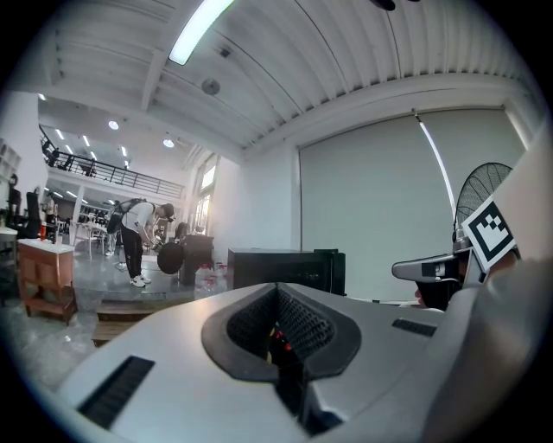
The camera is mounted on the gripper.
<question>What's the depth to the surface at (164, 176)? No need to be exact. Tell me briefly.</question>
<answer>Somewhere near 4.8m.</answer>
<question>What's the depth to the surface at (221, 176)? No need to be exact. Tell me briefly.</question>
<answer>Somewhere near 3.3m.</answer>
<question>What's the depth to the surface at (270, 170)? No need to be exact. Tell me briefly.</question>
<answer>Somewhere near 2.1m.</answer>
